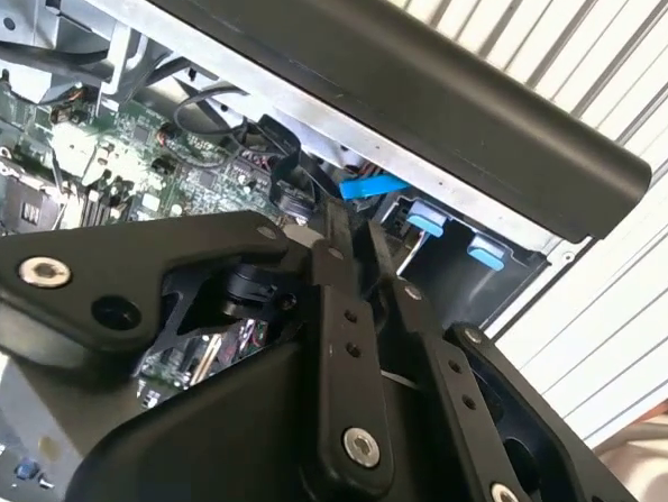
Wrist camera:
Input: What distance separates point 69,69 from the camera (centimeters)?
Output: approx. 20.7 centimeters
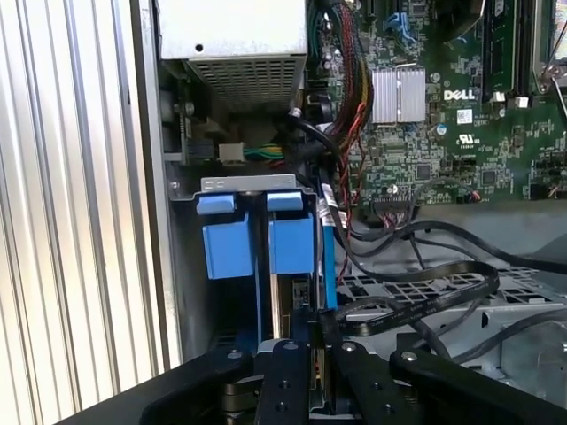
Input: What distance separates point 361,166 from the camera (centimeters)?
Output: approx. 29.9 centimeters
